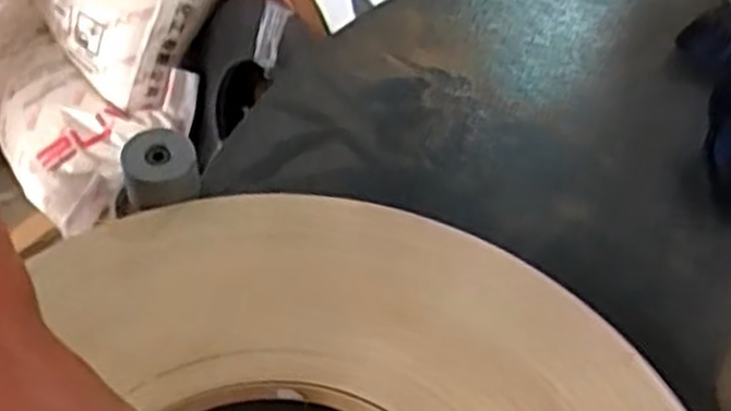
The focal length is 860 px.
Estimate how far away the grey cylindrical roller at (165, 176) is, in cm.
46.5
